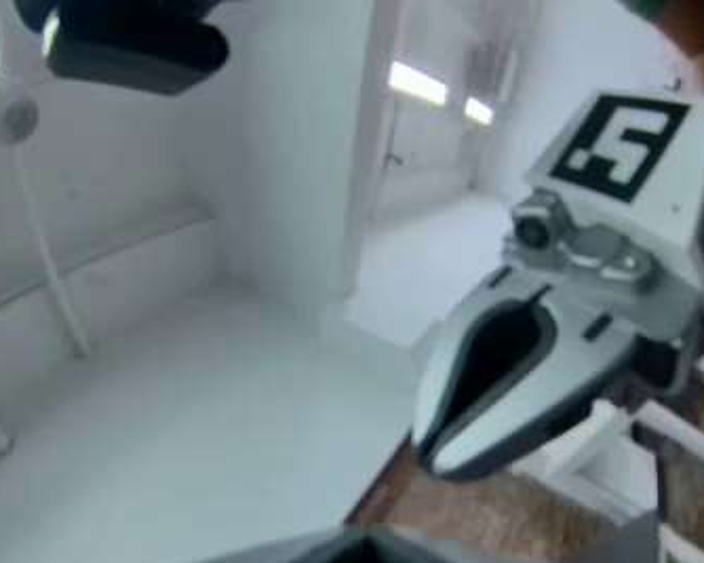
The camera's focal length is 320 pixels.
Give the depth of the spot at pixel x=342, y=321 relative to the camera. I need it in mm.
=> 1412 mm
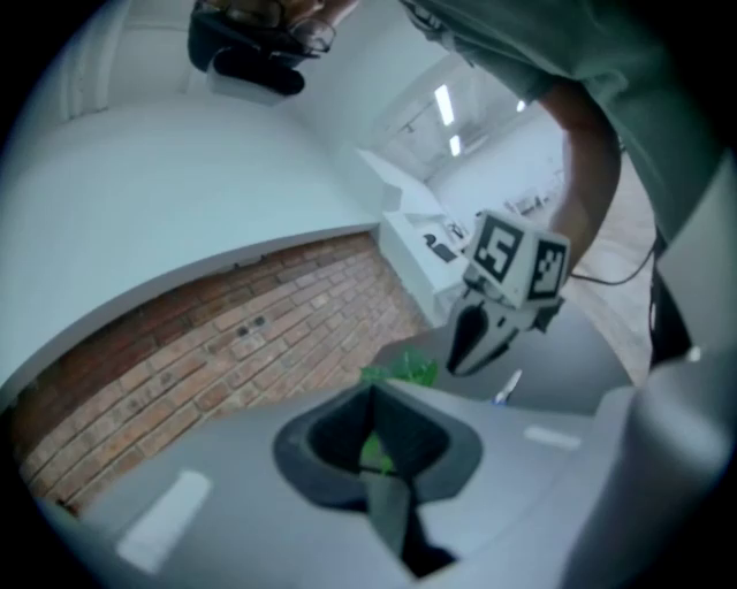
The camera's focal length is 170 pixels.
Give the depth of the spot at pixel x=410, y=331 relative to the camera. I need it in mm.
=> 1083 mm
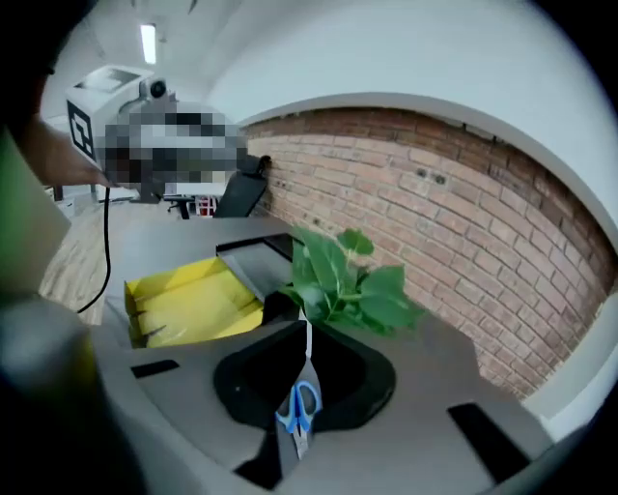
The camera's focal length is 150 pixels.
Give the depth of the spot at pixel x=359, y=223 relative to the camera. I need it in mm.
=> 573 mm
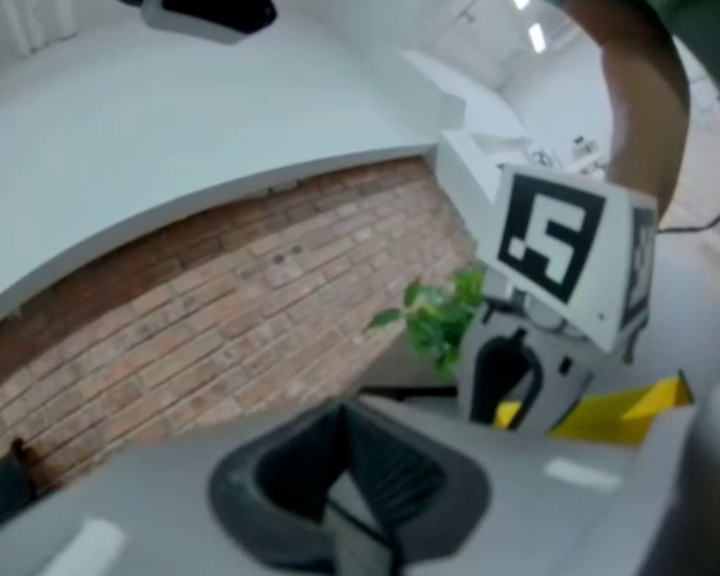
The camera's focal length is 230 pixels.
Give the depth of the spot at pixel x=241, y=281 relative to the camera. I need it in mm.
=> 557 mm
